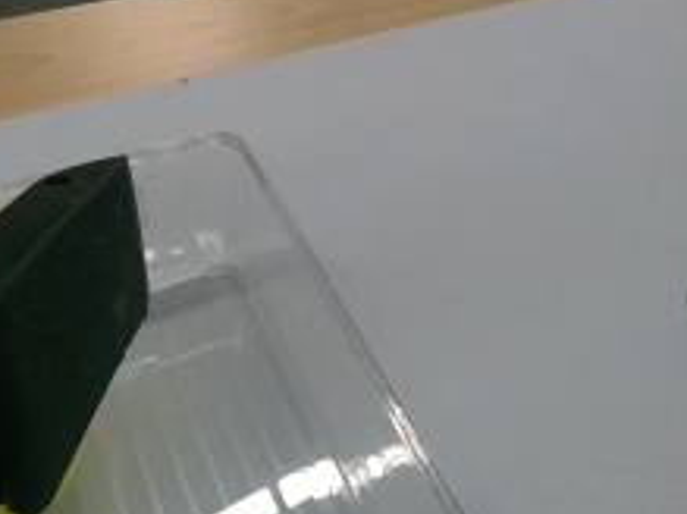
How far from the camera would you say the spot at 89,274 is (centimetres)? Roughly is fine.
I'd say 9 centimetres.
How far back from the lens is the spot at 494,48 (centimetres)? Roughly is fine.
39 centimetres.
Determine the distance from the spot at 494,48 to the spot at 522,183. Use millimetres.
103 millimetres
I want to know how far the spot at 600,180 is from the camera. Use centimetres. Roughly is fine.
34 centimetres from the camera.
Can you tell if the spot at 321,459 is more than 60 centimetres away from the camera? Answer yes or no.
No.
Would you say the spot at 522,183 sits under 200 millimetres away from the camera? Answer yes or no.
No.
